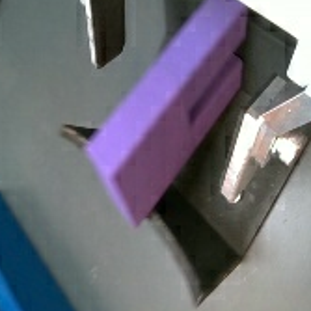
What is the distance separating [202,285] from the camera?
145 mm

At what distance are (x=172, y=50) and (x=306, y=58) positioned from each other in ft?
0.240

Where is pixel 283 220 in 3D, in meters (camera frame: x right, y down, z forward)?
(0.083, 0.032, 0.191)

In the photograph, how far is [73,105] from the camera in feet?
0.966

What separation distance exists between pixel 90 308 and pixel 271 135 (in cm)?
23.2

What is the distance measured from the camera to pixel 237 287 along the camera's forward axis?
206 millimetres

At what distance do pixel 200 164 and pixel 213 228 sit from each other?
0.116 feet

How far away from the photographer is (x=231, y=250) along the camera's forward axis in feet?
0.638

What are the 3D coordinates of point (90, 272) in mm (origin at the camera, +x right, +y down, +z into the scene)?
(-63, 86, 279)

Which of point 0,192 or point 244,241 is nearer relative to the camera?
point 244,241

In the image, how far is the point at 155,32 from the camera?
0.245 metres

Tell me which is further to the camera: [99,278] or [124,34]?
[99,278]

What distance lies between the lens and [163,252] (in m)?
0.237

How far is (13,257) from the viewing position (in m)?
0.298

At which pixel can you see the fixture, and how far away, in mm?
(211, 244), 184 mm

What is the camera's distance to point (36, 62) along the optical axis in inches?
12.87

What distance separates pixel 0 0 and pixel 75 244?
257 millimetres

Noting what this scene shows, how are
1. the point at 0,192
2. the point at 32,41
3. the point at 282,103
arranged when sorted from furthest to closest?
the point at 0,192 > the point at 32,41 > the point at 282,103
